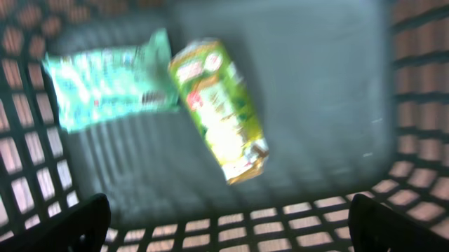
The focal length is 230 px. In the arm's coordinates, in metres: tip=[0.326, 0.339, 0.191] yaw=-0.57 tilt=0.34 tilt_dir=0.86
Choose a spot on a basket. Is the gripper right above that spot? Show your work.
Basket: pixel (181, 213)
Going straight down, the gripper lands at: (217, 146)
Offset right in the image ~ -0.041 m
Offset up in the image ~ -0.088 m
Image right, in the arm's axes = (cos(yaw), sin(yaw)) = (cos(-0.57), sin(-0.57)) = (0.842, -0.540)
Image up, in the arm's axes = (-sin(yaw), cos(yaw)) = (0.540, 0.842)
Move = offset right * image right + offset up * image up = -0.041 * (0.842, -0.540) + (-0.088) * (0.540, 0.842) = (-0.082, -0.052) m
Goal = tip + move = (0.326, 0.339) + (-0.082, -0.052) = (0.244, 0.287) m
Length of the move = sqrt((-0.082)**2 + (-0.052)**2) = 0.097 m
Lined up (within 0.02 m)? 0.097 >= 0.02, so no
